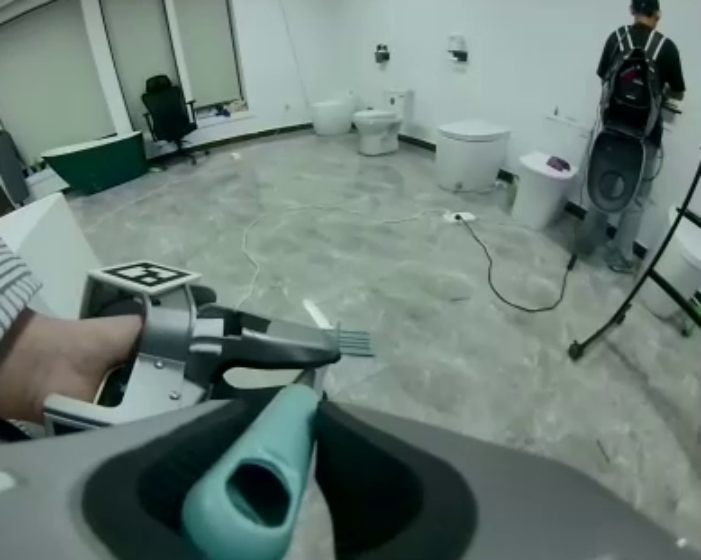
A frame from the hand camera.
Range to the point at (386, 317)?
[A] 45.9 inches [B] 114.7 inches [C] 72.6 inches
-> A
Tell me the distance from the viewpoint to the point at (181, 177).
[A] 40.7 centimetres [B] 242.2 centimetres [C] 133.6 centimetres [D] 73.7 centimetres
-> B
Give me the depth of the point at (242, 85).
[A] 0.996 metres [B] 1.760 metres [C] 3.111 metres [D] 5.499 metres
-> C
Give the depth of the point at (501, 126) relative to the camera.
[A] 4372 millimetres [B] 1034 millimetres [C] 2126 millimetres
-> C
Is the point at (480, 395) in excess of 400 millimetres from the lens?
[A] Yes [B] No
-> A
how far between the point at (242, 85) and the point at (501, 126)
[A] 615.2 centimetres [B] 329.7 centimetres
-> B
